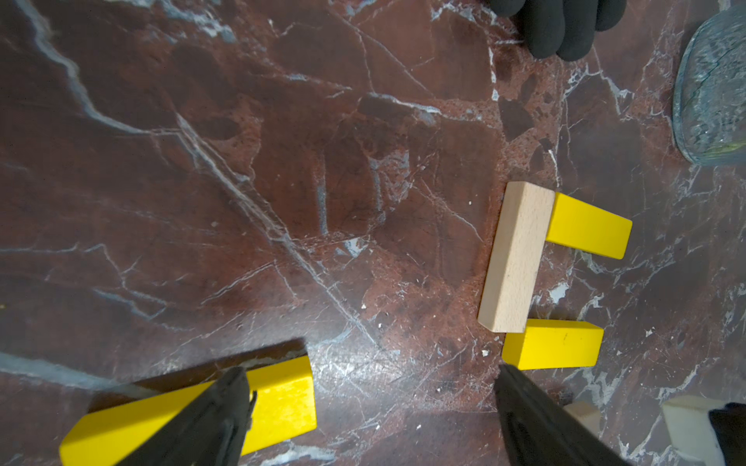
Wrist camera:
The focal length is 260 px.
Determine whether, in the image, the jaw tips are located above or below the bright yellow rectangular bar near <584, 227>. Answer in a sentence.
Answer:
In the image, the jaw tips are below the bright yellow rectangular bar near <584, 227>.
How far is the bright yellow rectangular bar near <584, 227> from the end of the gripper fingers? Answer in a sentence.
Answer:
The fingertips are 7.1 inches from the bright yellow rectangular bar near <584, 227>.
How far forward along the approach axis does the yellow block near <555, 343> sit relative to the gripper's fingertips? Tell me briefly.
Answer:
Roughly 2.8 inches.
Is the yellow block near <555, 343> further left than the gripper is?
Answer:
no
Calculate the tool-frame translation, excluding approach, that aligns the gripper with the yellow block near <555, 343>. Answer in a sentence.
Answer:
In the gripper frame, pointing the fingers straight at the yellow block near <555, 343> calls for a shift of 5.2 inches to the right and 2.5 inches down.
